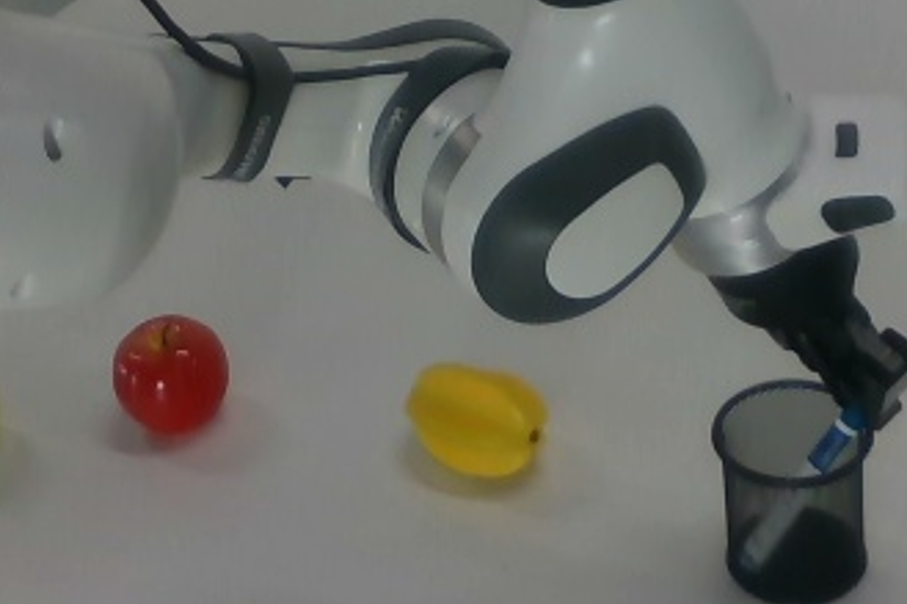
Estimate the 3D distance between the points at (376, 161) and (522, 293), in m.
0.104
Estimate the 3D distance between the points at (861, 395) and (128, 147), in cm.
46.4
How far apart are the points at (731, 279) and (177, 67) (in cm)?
29.6
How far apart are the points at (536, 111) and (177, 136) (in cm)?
15.8
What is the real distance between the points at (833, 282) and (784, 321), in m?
0.031
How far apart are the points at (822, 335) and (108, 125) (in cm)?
41.9
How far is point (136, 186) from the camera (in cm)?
58.7
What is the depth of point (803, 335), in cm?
85.8
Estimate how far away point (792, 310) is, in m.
0.822
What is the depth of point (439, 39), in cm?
78.4
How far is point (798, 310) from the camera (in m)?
0.822
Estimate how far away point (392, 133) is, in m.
0.755
